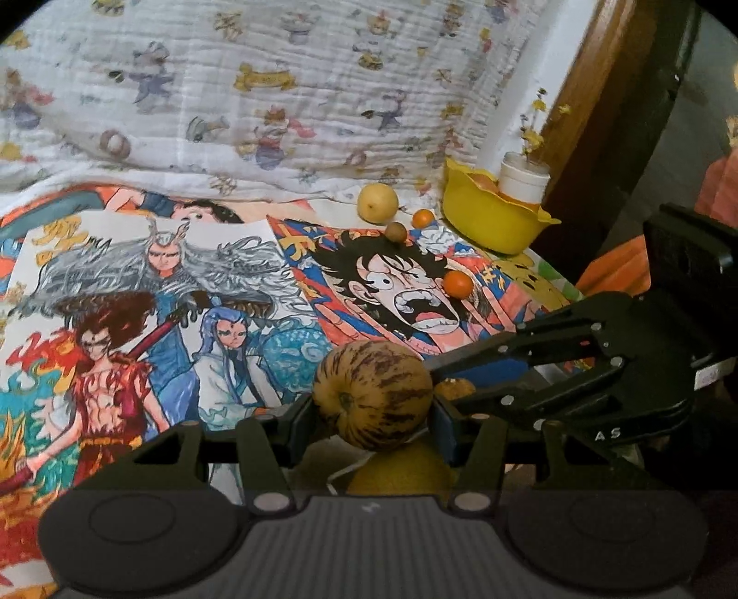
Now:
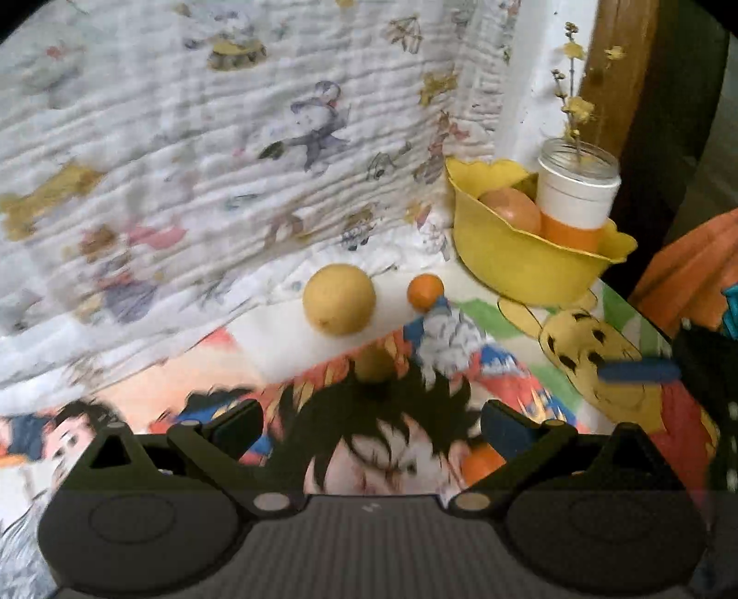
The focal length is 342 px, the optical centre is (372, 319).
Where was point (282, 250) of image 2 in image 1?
[346, 174]
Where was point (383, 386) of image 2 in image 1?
[398, 244]
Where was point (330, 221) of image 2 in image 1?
[377, 166]
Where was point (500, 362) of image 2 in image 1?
[465, 251]
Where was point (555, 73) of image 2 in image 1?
[522, 116]
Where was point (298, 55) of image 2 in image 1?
[393, 73]
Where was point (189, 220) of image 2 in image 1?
[318, 130]
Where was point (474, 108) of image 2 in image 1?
[469, 130]
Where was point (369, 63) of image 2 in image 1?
[422, 87]
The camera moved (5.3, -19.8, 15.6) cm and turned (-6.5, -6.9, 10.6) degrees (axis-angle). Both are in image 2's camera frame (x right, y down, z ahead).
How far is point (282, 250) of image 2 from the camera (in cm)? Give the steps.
In image 1: (346, 174)
Lens distortion: too large to triangulate
Depth: about 27.5 cm
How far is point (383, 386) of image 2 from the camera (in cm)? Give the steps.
In image 1: (398, 244)
Lens distortion: small
Corrected for the turn = (398, 244) rotated by (6.5, 6.9, -10.6) degrees = (423, 193)
Parallax in y = 193 - 386 = -193 px
Pixels from centre = 193 - 319 = -126 px
Depth = (focal length * move down - pixels from centre * move ahead) / parallax = (342 * (-19.8) - (-126) * 15.6) / (-193) = (-6771.6 - (-1965.6)) / (-193) = -4806 / (-193) = 24.9 cm
